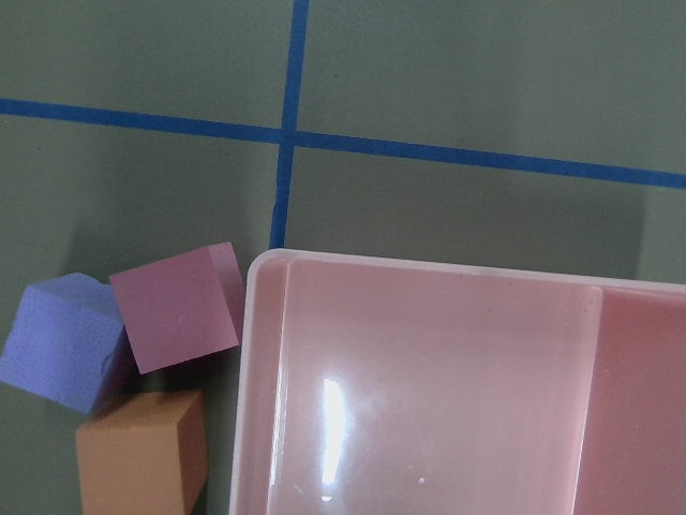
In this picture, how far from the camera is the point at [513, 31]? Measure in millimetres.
It's roughly 332mm from the lens.

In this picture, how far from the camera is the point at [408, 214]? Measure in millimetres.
It's roughly 340mm from the lens.

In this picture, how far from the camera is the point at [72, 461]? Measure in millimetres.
It's roughly 350mm from the lens.

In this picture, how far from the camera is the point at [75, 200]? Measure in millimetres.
It's roughly 335mm from the lens.

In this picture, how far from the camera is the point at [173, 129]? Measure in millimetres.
It's roughly 333mm from the lens.

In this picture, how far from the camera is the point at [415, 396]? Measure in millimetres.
It's roughly 349mm from the lens.

